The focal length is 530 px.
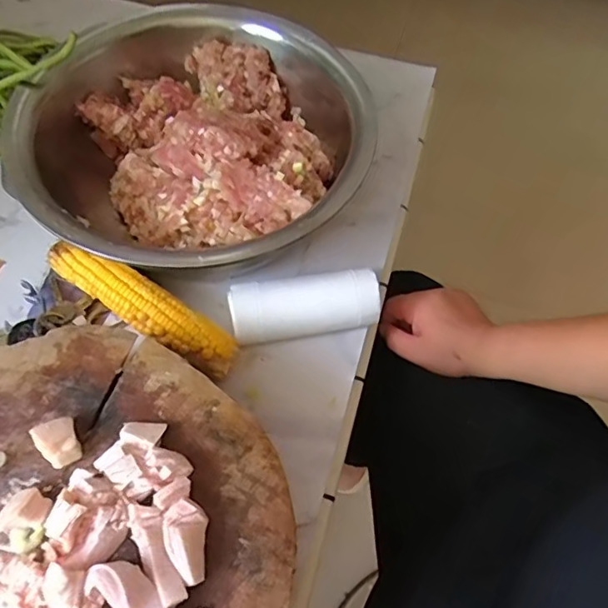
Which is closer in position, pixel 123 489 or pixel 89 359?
pixel 123 489

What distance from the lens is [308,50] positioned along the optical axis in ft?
1.685

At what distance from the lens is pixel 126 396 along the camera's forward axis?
338 millimetres

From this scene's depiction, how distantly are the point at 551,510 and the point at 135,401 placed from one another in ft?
0.869

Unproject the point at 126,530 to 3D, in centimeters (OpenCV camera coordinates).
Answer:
(-9.9, 12.7, 29.6)

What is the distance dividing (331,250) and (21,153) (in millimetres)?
270

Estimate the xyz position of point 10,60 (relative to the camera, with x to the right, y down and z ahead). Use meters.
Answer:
(-0.299, -0.248, 0.539)

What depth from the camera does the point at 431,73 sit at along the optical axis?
63.6 cm

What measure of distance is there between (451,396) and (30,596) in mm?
349

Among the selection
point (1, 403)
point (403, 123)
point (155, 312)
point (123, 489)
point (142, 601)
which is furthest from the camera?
point (403, 123)

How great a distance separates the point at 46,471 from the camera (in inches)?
12.33

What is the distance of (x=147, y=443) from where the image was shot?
0.315 m

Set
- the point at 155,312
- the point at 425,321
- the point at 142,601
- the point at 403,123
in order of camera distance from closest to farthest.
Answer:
the point at 142,601, the point at 155,312, the point at 425,321, the point at 403,123

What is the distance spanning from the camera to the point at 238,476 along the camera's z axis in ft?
1.038

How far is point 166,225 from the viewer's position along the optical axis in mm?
428

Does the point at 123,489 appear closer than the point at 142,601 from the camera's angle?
No

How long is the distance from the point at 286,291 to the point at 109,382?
16.4 centimetres

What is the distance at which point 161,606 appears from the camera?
0.895 ft

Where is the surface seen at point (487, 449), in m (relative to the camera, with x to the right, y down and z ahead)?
(0.151, 0.119, 0.435)

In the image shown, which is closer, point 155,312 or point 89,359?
point 89,359

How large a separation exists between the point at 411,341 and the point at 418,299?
0.039 meters

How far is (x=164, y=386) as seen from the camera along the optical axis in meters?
0.342

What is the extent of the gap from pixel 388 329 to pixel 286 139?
198mm
